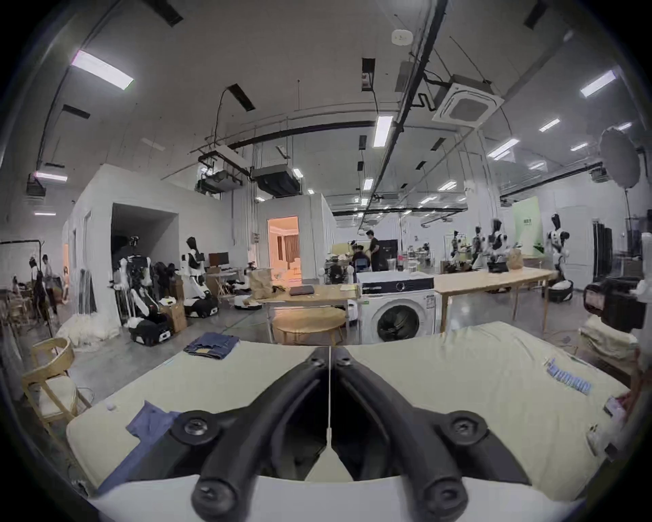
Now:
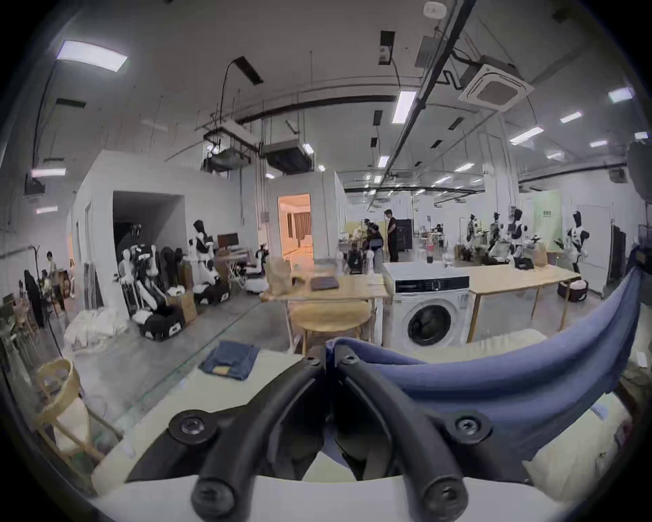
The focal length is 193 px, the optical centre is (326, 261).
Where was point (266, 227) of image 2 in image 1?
[255, 248]
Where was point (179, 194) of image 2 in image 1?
[174, 212]
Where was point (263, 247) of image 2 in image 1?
[251, 264]
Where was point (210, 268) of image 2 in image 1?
[200, 283]
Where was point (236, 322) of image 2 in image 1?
[224, 333]
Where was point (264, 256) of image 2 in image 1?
[251, 271]
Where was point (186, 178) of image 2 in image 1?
[181, 197]
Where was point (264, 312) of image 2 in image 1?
[250, 324]
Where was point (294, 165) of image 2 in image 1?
[283, 189]
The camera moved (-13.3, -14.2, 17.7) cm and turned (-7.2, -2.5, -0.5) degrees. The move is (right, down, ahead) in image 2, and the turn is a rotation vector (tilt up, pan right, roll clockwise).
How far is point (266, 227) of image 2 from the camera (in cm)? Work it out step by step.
Match in image 1: (255, 248)
Lens distortion: small
Without the rotation = (255, 248) rotated by (7.2, 2.5, 0.5) degrees = (264, 223)
Disparity in y = 223 - 227 = -4 px, too small to triangulate
Depth ≈ 606.8 cm
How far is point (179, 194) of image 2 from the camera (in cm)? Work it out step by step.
Match in image 1: (174, 212)
Lens distortion: too large to triangulate
Depth ≈ 348.7 cm
